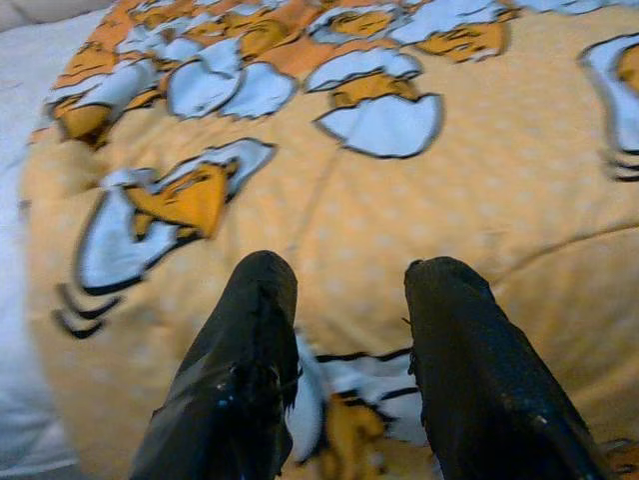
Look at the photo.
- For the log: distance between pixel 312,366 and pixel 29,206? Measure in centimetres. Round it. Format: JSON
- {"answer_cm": 24}
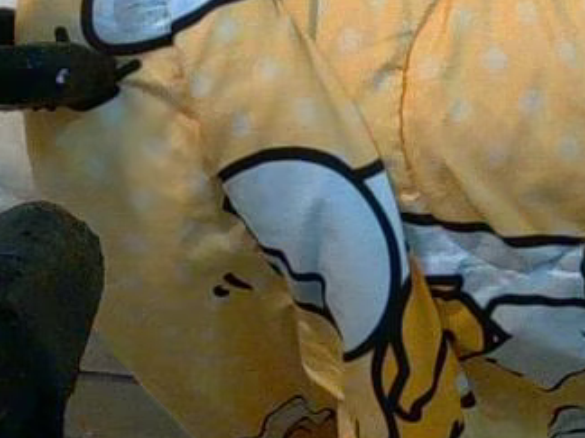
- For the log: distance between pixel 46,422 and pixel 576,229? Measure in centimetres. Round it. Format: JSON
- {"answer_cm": 31}
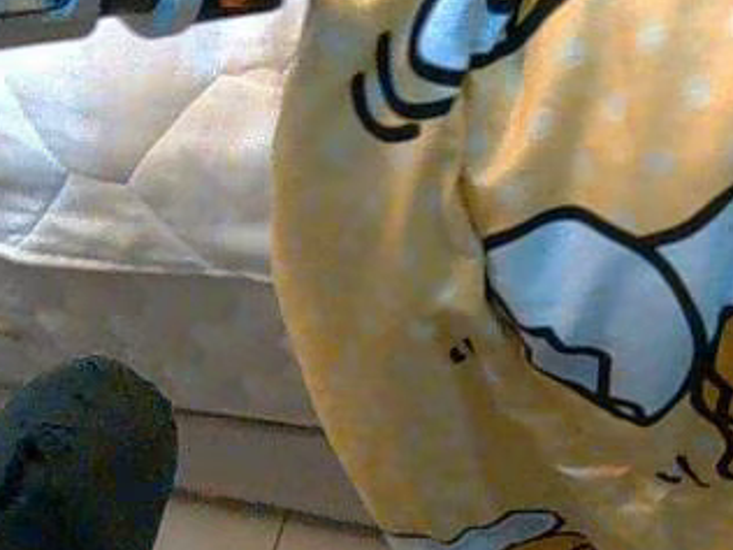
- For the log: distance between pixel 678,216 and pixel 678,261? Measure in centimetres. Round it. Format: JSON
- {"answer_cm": 2}
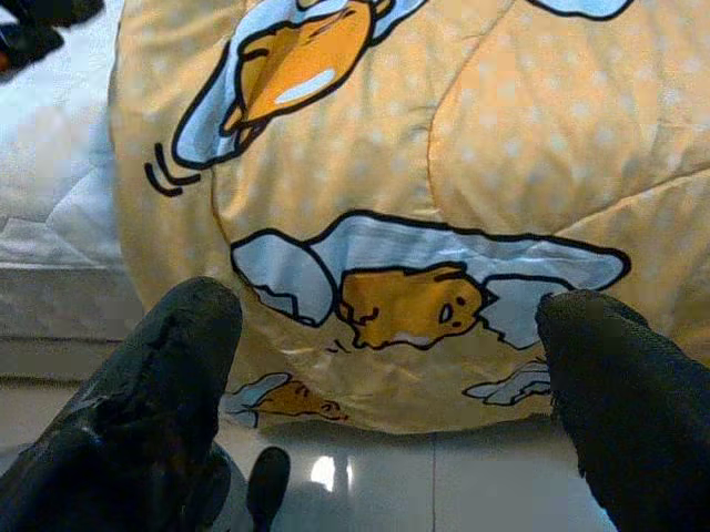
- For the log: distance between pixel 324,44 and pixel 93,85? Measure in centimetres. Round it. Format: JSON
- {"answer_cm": 25}
